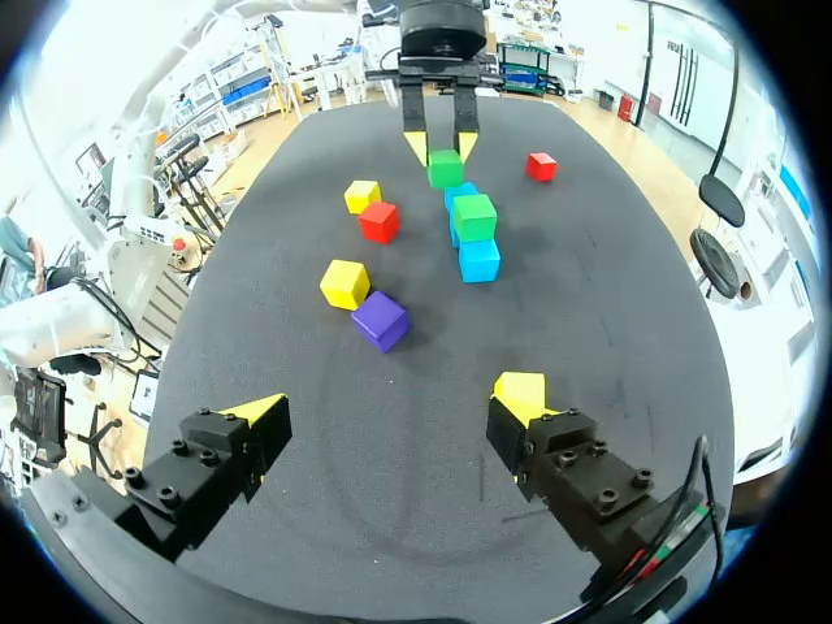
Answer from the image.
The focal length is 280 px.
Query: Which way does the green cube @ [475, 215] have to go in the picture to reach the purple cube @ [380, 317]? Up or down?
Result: Down
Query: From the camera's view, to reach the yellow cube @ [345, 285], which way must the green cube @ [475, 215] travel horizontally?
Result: Left
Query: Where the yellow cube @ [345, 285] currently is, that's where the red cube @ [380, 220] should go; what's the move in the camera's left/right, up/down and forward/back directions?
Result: 1.0 in to the left, 2.6 in down, 1.6 in back
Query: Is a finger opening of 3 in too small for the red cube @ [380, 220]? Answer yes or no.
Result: No
